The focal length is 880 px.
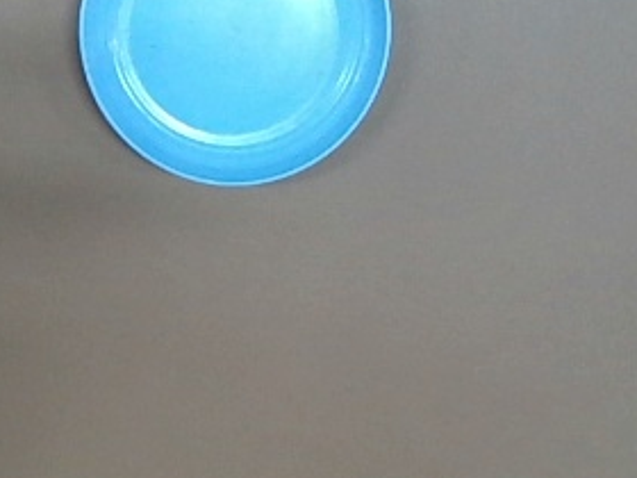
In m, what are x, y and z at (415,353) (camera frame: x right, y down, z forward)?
(0.067, 0.082, 0.652)

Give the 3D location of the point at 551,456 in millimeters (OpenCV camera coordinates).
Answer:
(171, 161, 690)

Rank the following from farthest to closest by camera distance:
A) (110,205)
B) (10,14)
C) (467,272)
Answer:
(467,272)
(110,205)
(10,14)

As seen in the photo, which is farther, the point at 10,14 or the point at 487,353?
the point at 487,353

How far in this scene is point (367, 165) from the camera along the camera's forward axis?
0.606 m

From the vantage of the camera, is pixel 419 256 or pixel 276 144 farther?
pixel 419 256

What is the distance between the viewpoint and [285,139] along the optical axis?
583mm

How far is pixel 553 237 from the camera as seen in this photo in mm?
637

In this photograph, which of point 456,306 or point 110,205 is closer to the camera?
point 110,205

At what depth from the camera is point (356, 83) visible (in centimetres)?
57.2

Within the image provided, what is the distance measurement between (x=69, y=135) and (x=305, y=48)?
0.551 feet

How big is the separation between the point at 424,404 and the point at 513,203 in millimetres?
160

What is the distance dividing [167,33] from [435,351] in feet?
0.968

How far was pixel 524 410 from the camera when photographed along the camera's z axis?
675mm

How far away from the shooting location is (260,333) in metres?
0.633

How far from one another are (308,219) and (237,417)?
0.158 meters

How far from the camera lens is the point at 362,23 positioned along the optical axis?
1.849ft

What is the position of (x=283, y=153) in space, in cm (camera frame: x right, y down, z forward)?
(-2.4, -5.7, 58.3)

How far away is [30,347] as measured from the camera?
0.617m

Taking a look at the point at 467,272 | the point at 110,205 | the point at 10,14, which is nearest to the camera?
the point at 10,14

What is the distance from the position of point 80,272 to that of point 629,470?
0.434m

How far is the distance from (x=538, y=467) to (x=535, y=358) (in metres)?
0.089

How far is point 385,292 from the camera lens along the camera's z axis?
0.635 metres
